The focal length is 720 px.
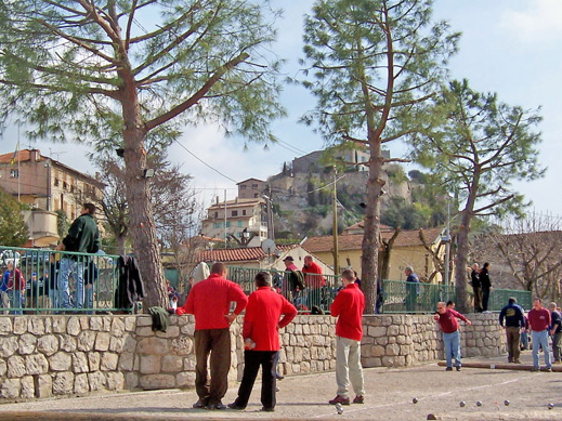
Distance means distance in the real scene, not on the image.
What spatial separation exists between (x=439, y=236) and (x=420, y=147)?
4476 cm

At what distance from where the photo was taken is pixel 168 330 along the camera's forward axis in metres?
11.3

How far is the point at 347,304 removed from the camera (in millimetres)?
10397

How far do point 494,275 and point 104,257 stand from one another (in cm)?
6466

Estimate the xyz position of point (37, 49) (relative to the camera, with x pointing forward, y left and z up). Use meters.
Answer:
(11.43, 3.89, 2.58)

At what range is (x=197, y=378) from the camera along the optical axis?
9021mm

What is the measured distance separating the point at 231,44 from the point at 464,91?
15.7 metres

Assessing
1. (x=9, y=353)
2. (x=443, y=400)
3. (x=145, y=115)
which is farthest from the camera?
(x=145, y=115)

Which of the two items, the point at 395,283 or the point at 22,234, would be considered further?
the point at 22,234

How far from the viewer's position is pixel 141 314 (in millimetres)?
11510

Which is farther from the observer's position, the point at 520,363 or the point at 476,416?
the point at 520,363

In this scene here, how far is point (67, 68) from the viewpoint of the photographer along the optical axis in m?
11.5

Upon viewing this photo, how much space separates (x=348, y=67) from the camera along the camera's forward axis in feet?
60.5

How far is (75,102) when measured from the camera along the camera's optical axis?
11.9 metres

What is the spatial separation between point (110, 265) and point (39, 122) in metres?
3.22

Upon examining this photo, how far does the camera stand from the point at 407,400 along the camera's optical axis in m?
10.9

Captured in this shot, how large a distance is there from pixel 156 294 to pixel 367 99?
8798 millimetres

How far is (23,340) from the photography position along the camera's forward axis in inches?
369

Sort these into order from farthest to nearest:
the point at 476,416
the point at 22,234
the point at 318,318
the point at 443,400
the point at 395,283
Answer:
the point at 22,234
the point at 395,283
the point at 318,318
the point at 443,400
the point at 476,416

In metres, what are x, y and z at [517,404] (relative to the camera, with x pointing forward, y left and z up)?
(10.44, -3.41, -2.80)

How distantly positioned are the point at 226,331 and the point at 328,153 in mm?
10889

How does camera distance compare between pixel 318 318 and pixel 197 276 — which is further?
pixel 318 318

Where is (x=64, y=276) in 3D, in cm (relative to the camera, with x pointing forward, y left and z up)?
(1036, 314, -96)
